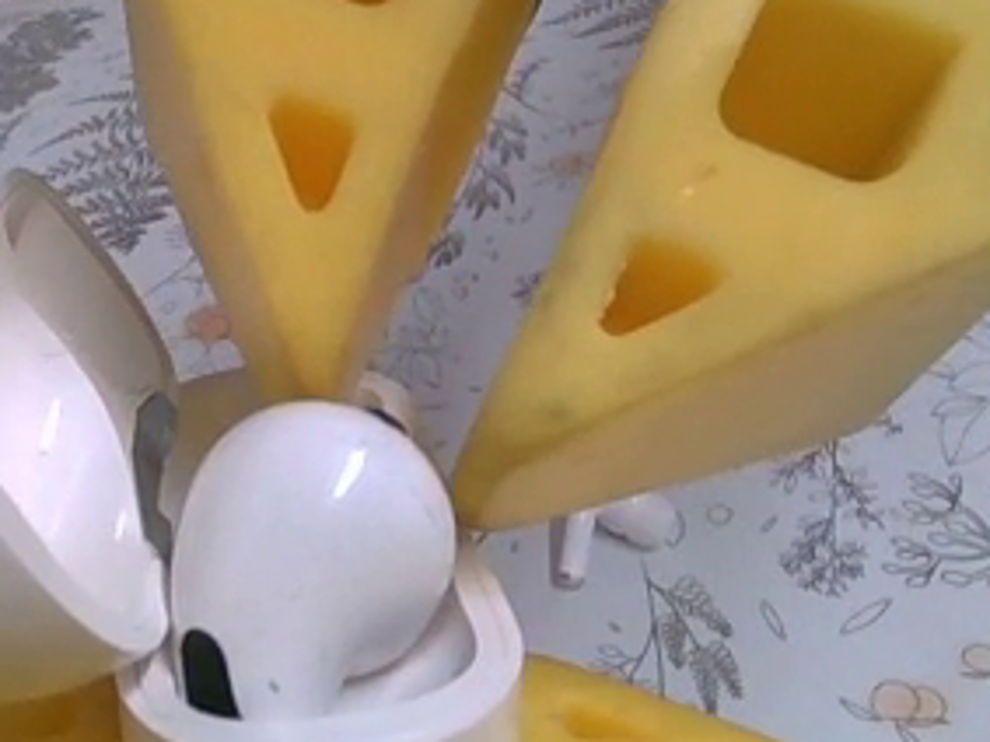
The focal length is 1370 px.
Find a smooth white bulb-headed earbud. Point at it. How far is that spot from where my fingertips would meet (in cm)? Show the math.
Where the fingertips would meet: at (325, 728), depth ≈ 9.4 cm
Smooth white bulb-headed earbud: at (316, 544), depth ≈ 6.9 cm
Forward = object depth - fingertip depth = 6.9 - 9.4 = -2.5 cm
Right of the fingertips ≈ -0.1 cm
Down from the fingertips ≈ -1.8 cm
Total distance = √(forward² + right² + down²) = √((-2.5)² + (-0.1)² + (-1.8)²) = 3.1 cm
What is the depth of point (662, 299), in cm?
7.7
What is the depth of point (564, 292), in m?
0.07
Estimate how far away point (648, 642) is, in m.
0.29
